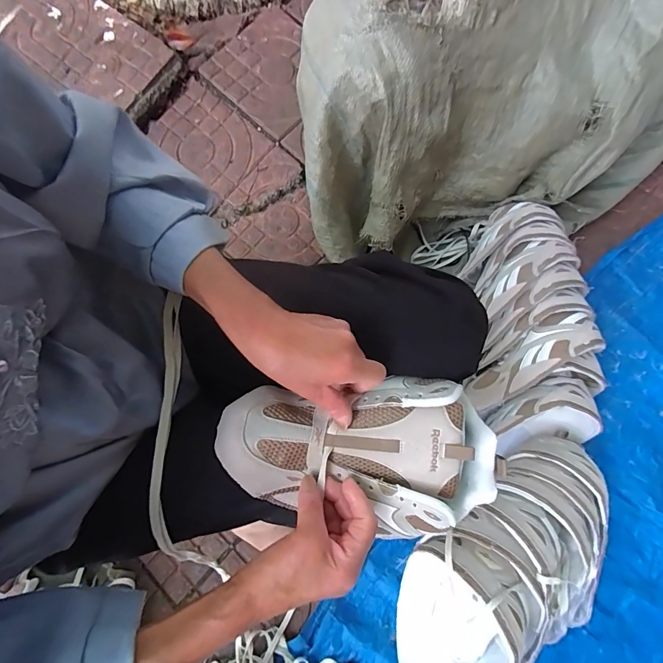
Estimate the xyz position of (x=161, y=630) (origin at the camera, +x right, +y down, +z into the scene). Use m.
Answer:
(-0.115, 0.202, 0.262)

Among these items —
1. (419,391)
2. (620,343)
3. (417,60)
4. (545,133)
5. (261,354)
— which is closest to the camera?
(261,354)

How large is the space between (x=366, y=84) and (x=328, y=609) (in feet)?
2.546

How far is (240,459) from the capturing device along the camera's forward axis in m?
0.323

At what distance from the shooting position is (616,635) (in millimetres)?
589

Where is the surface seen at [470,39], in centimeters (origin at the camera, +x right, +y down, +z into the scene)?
(20.1, -42.1, 56.1)

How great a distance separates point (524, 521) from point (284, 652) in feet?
1.328

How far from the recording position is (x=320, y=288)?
368mm

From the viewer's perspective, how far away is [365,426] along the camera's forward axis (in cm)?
32.7

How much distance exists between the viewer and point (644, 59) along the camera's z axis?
0.588m

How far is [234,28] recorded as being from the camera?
89.8cm

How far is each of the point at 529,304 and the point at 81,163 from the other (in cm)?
59.3

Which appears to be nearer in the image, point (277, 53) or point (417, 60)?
point (417, 60)

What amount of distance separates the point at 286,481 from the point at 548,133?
66.5 centimetres

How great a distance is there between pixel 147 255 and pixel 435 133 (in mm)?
475

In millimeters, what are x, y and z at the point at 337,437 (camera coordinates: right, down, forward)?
(5, 90, 330)

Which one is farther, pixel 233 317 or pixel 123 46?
pixel 123 46

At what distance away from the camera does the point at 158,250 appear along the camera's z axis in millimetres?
297

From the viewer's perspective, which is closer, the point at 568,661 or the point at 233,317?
the point at 233,317

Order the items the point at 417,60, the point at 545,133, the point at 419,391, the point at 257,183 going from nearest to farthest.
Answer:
the point at 419,391, the point at 417,60, the point at 545,133, the point at 257,183

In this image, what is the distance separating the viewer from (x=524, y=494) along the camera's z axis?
21.37 inches

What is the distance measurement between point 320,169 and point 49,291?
0.448 m

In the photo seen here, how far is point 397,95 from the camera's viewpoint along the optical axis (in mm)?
539
